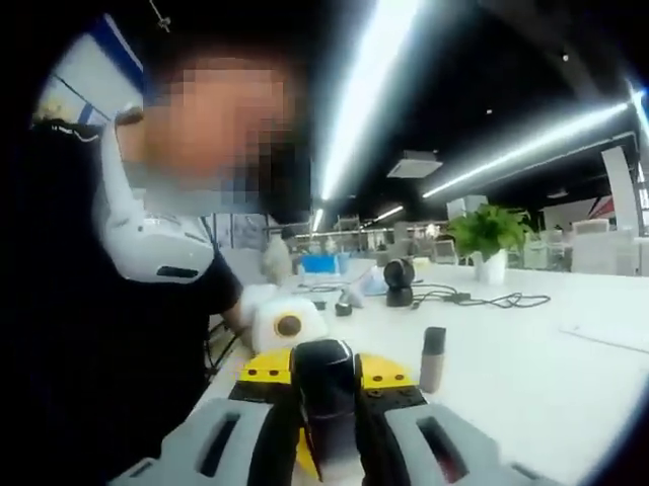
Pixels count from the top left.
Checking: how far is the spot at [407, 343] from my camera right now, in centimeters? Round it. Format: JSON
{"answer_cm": 34}
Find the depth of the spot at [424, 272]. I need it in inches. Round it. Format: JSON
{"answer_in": 46}
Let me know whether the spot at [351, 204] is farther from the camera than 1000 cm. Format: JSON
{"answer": false}
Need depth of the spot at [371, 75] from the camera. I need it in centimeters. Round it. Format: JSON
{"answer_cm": 160}
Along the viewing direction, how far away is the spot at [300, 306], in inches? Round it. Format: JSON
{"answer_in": 8}
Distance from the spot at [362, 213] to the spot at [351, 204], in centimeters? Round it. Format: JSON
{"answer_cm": 40}
